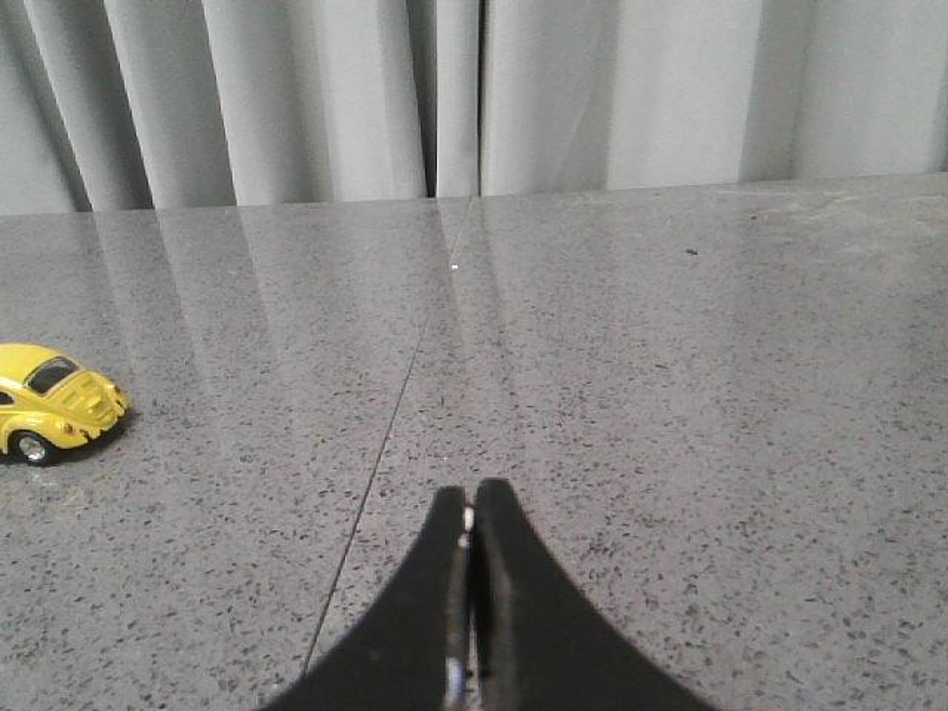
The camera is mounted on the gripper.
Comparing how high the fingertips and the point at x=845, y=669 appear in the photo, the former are higher.
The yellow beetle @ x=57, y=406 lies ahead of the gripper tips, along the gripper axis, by 17.8 centimeters.
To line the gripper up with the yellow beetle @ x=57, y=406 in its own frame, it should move 17.6 centimeters to the left and 6.4 centimeters down.
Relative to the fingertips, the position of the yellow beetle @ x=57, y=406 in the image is higher.
